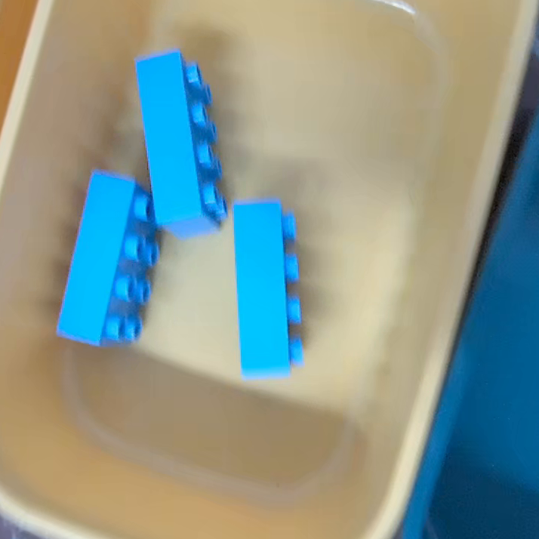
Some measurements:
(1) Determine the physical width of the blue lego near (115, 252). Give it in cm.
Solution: 3.1 centimetres
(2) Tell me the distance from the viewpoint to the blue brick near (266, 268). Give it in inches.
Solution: 7.7 inches
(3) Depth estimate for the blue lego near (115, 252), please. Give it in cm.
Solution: 20.3 centimetres
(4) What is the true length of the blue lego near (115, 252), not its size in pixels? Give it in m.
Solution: 0.063 metres
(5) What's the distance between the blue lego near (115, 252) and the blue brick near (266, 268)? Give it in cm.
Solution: 6.1 centimetres
